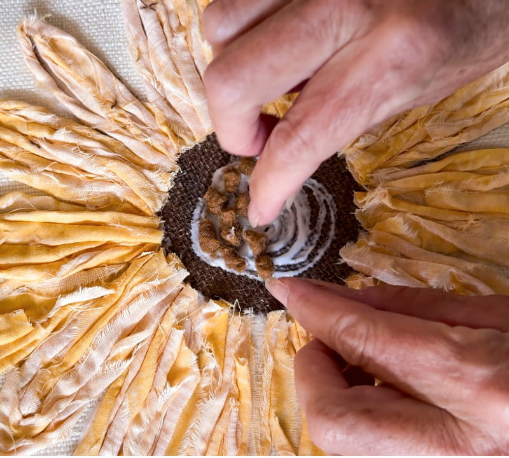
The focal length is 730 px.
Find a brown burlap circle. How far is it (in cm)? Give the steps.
Pixel: (237, 283)
Opposite edges: (162, 218), (357, 235)
Size in the image = √((357 − 162)² + (235 − 218)²) = 196 px
Actual size ≈ 7.7 cm
Depth = focal length × actual size ÷ size in the image = 730 × 7.7 ÷ 196 = 28.7 cm
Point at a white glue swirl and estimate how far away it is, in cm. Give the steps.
Pixel: (280, 233)
Opposite edges: (191, 231), (334, 229)
Size in the image = √((334 − 191)² + (231 − 229)²) = 143 px
Actual size ≈ 5.7 cm
Depth = focal length × actual size ÷ size in the image = 730 × 5.7 ÷ 143 = 29.1 cm
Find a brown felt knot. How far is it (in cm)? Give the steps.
Pixel: (208, 236)
Opposite edges: (203, 219), (212, 255)
Size in the image = √((212 − 203)² + (255 − 219)²) = 37 px
Actual size ≈ 1.5 cm
Depth = focal length × actual size ÷ size in the image = 730 × 1.5 ÷ 37 = 29.6 cm
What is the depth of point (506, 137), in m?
0.272
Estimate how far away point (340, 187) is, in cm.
28.5
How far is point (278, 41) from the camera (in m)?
0.190
